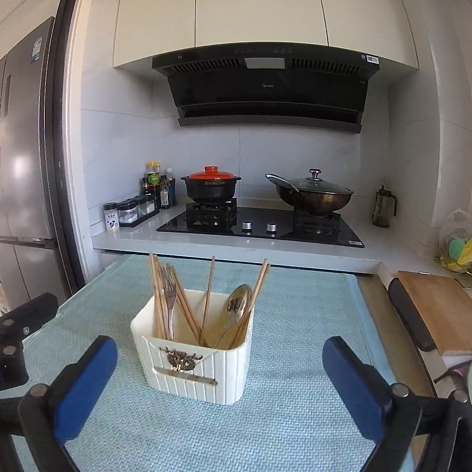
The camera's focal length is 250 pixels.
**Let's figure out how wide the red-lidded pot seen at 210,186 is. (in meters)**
0.20

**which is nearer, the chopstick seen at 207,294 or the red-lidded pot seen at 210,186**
chopstick

